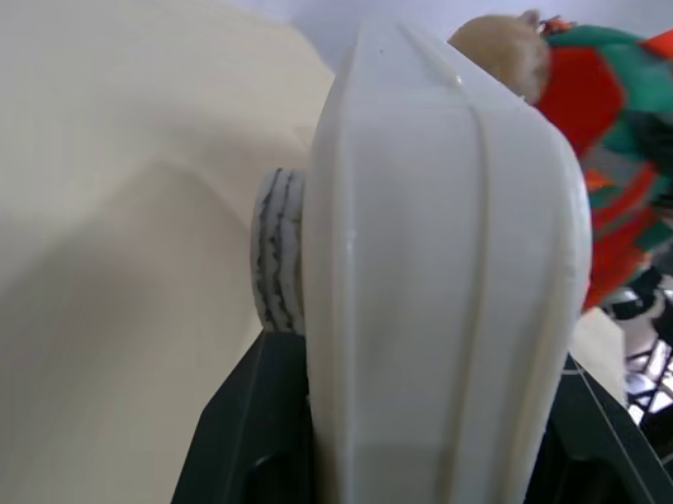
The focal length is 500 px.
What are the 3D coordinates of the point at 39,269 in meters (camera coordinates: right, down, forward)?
(-0.124, 0.007, 0.213)

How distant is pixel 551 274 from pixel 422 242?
15 millimetres

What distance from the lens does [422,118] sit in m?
0.063

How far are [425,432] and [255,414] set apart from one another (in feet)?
0.070

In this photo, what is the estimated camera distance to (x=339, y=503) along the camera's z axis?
2.35 inches

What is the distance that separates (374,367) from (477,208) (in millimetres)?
22

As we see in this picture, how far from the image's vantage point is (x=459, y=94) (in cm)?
6.8

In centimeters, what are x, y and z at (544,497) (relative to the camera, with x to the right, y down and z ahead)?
(2.5, 3.0, 5.8)

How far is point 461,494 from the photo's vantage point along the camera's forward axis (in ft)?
0.189

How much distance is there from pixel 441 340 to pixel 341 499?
0.92 inches

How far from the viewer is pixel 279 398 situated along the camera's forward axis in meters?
0.065

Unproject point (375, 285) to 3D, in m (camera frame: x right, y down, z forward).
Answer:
(0.004, 0.004, 0.056)

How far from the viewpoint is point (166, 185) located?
0.989ft

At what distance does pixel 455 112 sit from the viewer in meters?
0.064

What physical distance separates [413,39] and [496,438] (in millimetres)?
70

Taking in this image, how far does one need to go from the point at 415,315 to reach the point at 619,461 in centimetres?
2.9

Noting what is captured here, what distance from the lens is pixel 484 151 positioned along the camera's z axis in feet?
0.196

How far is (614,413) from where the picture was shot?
0.204 ft
